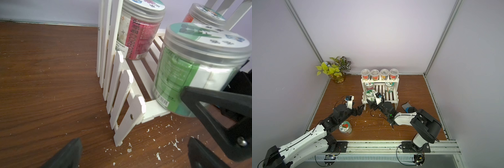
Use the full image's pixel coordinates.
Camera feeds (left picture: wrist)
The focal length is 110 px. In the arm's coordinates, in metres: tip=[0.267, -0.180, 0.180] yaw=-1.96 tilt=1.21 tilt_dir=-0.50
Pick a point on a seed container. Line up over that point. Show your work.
Seed container: pixel (185, 67)
Spot straight below the gripper: (108, 165)
Gap right in the picture ≈ 0.042 m
Gap up in the picture ≈ 0.052 m
Picture right, in the arm's axes = (cos(yaw), sin(yaw)) = (cos(-1.96), sin(-1.96)) = (-0.379, -0.925)
Picture up, in the arm's axes = (-sin(yaw), cos(yaw)) = (0.925, -0.379)
Move = gap right · picture right + gap up · picture up = 0.042 · (-0.379, -0.925) + 0.052 · (0.925, -0.379) = (0.032, -0.059) m
New position = tip + move = (0.267, -0.180) + (0.032, -0.059) = (0.299, -0.239) m
Distance to move = √(0.032² + (-0.059)²) = 0.067 m
Lined up already (within 0.02 m)? 0.067 ≥ 0.02, so no
